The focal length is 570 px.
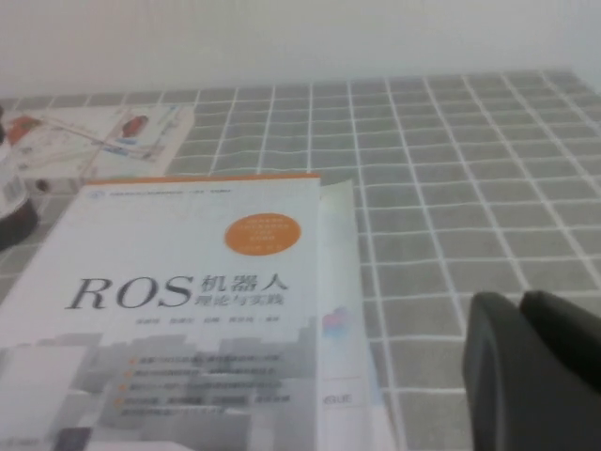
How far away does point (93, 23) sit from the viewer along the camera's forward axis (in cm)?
70.9

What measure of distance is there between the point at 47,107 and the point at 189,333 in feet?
1.73

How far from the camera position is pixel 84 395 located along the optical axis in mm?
273

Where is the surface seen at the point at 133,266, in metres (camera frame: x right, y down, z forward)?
(-0.100, 0.022, 0.356)

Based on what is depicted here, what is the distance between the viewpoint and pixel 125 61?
73.7 centimetres

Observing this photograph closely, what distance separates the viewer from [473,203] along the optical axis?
18.56 inches

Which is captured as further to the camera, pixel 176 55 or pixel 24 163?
pixel 176 55

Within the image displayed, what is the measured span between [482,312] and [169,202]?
0.34 m

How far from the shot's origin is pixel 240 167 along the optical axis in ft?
1.83

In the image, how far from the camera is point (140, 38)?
2.360 ft

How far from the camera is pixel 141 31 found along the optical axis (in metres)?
0.71

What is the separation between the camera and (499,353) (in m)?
0.09

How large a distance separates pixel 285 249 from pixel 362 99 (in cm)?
39.1

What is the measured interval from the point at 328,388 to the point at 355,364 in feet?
0.07

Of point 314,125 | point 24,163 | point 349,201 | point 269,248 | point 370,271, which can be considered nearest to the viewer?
point 269,248

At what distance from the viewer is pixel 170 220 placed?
39.9cm

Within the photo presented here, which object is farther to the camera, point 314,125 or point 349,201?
point 314,125

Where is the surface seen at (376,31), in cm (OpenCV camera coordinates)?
(10.4, -25.2, 71.6)

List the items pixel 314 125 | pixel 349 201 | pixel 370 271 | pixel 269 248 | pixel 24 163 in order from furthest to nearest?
1. pixel 314 125
2. pixel 24 163
3. pixel 349 201
4. pixel 370 271
5. pixel 269 248

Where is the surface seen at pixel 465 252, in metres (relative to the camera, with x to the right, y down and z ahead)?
(0.125, 0.015, 0.413)

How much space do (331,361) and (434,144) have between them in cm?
33.6

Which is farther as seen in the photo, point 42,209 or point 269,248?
point 42,209

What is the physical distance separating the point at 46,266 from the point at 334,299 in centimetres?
18.4
